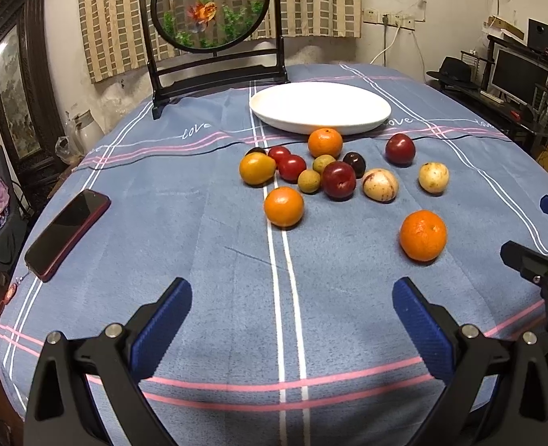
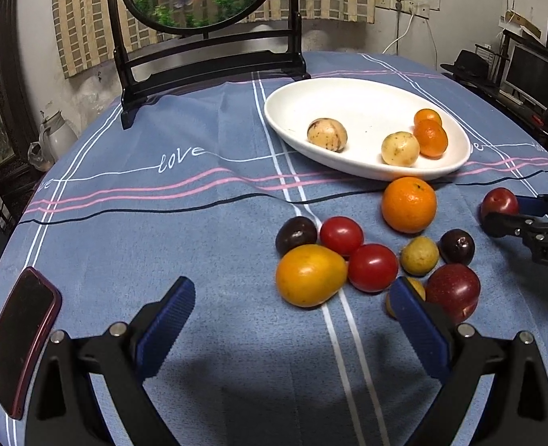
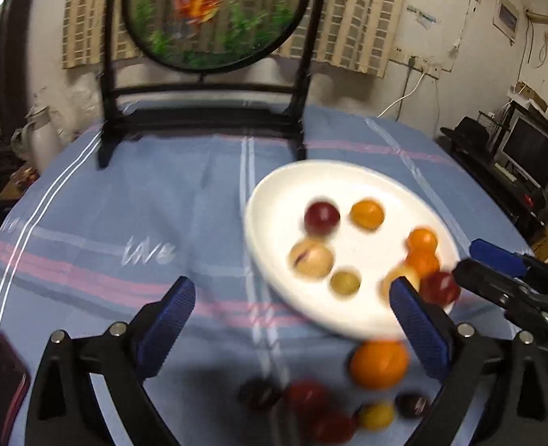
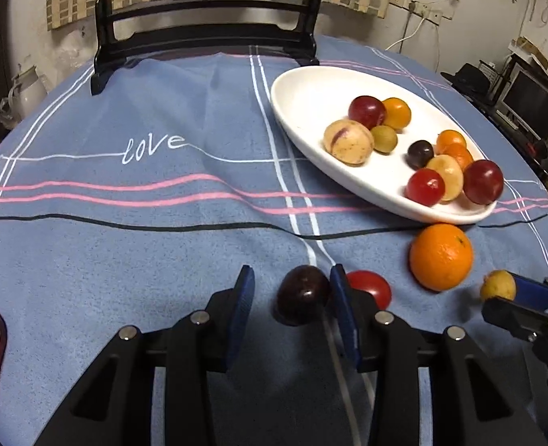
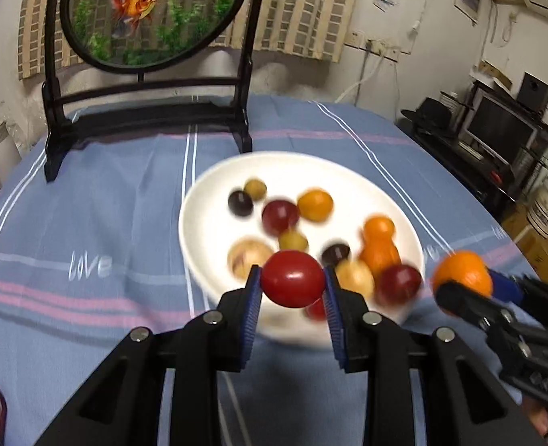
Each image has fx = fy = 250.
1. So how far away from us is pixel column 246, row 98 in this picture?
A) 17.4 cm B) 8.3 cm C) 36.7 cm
C
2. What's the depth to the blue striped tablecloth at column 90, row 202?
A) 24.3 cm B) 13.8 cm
A
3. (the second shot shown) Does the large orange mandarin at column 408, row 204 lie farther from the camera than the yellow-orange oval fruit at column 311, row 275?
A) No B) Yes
B
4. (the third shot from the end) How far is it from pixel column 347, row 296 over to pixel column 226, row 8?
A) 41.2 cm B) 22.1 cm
A
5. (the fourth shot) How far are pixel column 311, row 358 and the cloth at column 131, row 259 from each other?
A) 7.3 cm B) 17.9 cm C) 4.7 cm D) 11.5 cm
D
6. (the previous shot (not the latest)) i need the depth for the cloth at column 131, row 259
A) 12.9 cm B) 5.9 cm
A
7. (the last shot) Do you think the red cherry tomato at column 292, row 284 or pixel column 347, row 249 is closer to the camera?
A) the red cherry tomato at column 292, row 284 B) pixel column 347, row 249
A
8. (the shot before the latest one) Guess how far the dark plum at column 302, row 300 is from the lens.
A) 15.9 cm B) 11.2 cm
B
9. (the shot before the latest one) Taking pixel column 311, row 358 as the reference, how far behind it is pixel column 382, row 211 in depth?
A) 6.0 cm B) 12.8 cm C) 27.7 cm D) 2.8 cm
A
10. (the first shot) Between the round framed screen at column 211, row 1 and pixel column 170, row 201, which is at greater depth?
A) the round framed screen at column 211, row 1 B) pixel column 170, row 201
A
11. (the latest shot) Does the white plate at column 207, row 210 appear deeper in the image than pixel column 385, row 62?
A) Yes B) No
B
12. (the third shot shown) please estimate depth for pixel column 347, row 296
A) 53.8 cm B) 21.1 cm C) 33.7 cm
B
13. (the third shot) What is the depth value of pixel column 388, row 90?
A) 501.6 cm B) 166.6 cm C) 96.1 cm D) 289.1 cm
C
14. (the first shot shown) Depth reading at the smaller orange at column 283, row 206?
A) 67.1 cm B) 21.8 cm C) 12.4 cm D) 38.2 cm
B
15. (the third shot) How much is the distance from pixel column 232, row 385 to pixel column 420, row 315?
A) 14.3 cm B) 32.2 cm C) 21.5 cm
A
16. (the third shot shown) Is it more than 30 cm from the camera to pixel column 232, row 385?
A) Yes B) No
B
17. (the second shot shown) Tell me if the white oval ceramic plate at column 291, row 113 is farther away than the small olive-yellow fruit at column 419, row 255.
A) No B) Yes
B
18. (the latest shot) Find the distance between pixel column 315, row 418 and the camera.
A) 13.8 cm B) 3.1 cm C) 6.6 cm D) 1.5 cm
A
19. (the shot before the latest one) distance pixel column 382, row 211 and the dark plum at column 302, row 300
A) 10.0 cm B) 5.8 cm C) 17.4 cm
A
